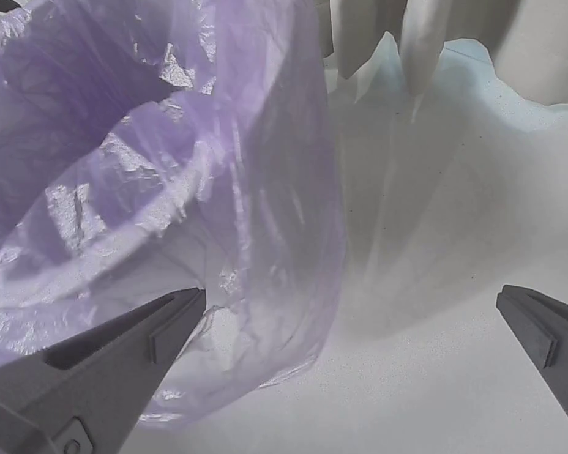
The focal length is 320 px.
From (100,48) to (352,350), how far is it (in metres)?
0.337

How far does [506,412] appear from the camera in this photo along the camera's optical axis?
234mm

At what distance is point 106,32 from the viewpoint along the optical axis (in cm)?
21.3

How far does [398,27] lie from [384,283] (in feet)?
1.023

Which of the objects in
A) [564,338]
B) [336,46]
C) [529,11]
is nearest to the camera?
[564,338]

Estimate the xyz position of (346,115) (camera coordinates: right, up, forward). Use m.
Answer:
(0.076, 0.137, 0.372)

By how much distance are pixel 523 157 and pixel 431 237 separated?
0.523ft

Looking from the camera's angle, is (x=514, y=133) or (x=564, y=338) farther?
(x=514, y=133)

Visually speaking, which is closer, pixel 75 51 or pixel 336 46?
pixel 75 51

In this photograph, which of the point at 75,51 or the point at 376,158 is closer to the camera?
the point at 75,51

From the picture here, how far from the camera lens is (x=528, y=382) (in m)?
0.237

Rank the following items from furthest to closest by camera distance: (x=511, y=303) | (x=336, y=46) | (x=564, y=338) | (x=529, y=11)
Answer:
1. (x=336, y=46)
2. (x=529, y=11)
3. (x=511, y=303)
4. (x=564, y=338)

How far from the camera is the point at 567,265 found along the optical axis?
258 mm

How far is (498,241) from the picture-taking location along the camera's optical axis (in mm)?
288

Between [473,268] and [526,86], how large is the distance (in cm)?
21.4

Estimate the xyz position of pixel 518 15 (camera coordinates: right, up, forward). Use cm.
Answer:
(23.8, 20.6, 21.7)

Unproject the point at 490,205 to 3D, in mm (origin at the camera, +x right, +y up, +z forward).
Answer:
(222, 14, 302)

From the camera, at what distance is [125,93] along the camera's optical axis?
257mm

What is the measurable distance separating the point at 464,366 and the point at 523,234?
0.150 m

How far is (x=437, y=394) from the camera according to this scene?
257 mm

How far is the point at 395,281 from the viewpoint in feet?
0.997

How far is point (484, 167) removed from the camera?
31.6 centimetres

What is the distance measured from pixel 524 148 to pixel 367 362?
304mm
